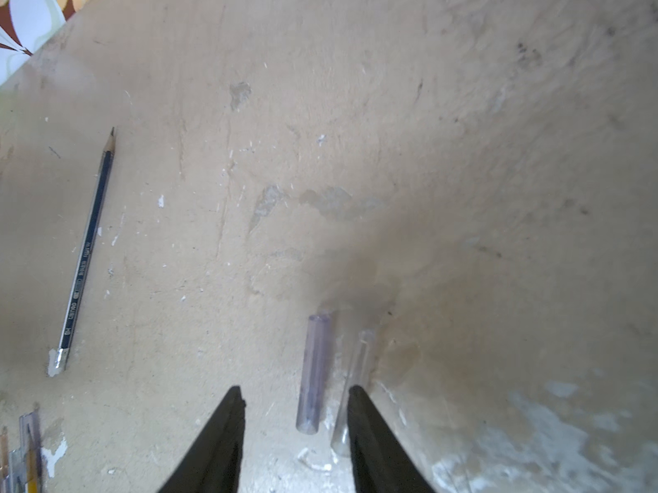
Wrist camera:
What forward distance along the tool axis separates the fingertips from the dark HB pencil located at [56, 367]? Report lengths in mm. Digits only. 96
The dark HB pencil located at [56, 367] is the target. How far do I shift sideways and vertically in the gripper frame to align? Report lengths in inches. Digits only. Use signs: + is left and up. +7.6, -3.8
